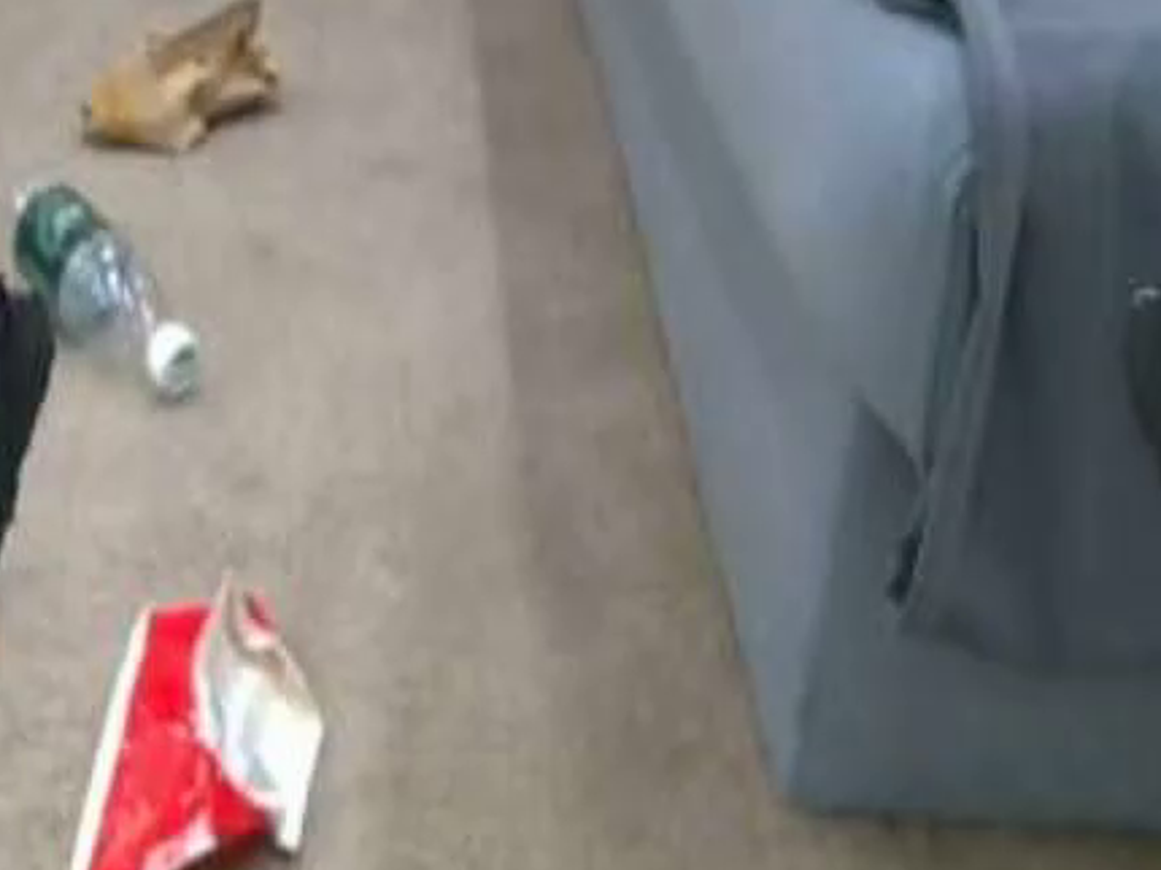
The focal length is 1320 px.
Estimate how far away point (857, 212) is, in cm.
50.3
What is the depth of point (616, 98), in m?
1.126
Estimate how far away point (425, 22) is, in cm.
139.9
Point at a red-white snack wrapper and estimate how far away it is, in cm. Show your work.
Pixel: (206, 760)
Edges: (98, 744), (308, 792)
Size in pixels = sqrt((308 - 98)^2 + (792 - 744)^2) = 215 px
True size: about 9.8 cm
Depth = focal length * true size / size in pixels = 1320 * 9.8 / 215 = 60.2 cm
